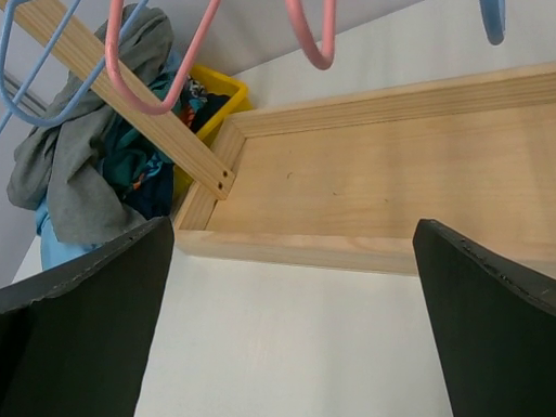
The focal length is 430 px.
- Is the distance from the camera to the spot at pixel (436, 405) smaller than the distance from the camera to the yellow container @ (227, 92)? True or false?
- True.
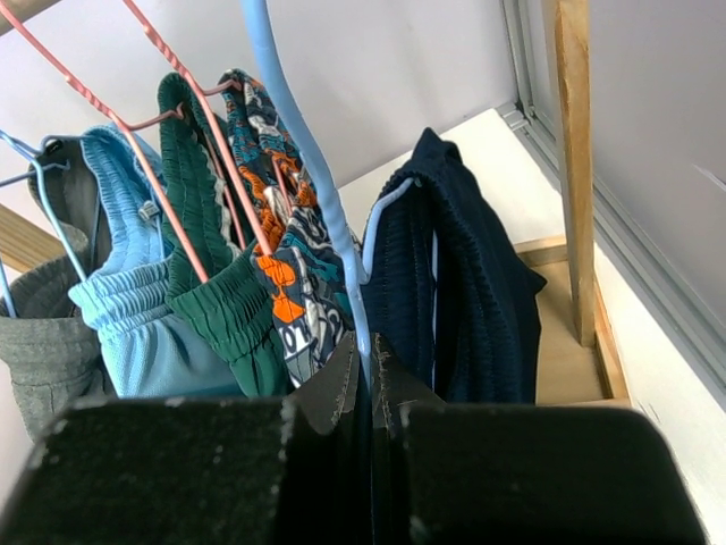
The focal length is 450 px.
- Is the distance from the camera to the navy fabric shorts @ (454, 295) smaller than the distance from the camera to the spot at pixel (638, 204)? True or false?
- True.
